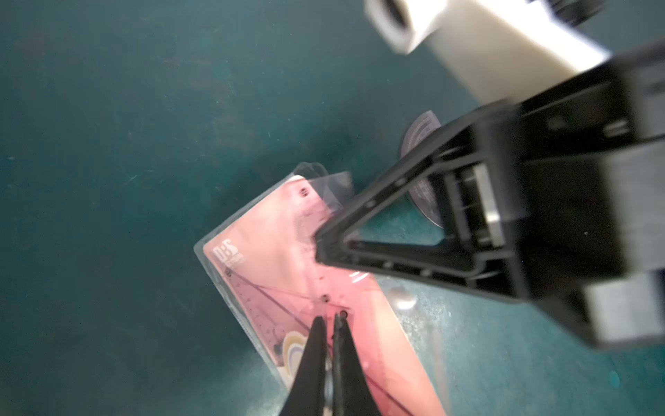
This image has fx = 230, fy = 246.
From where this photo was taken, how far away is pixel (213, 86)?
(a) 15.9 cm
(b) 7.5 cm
a
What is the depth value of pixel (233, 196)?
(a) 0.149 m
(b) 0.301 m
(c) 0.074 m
a
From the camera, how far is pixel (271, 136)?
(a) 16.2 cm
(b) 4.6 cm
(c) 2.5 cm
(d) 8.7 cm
a
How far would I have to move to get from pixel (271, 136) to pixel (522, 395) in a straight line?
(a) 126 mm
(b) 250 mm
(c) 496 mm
b
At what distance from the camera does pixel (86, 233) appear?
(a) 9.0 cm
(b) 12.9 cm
b
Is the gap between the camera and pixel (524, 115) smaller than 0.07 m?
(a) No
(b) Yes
a
